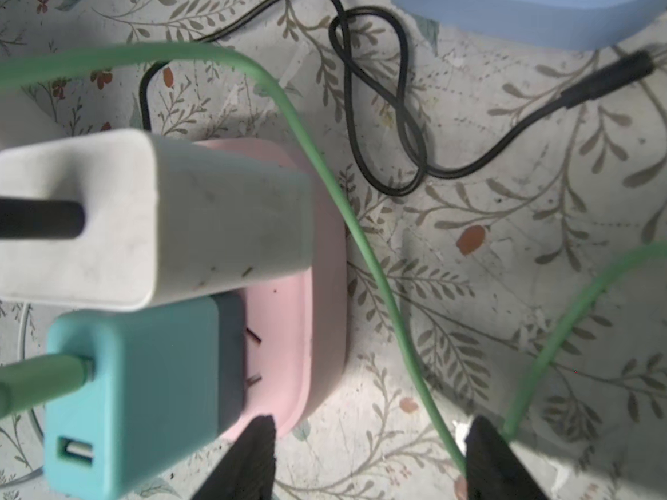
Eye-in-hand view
As viewed by the camera, the gripper fingers sit, relative to the teal plastic plug near (159, 401), on the right.
The pink power strip near (296, 308), as compared with the teal plastic plug near (159, 401), is found further to the right in the image.
Sliding the pink power strip near (296, 308) over to the teal plastic plug near (159, 401) would move it in the image in this vertical direction: down.
